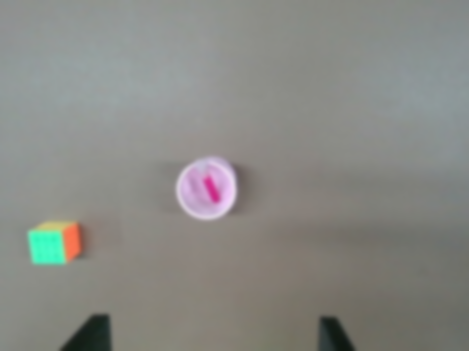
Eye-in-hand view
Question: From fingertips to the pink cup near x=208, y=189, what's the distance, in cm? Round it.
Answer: 42 centimetres.

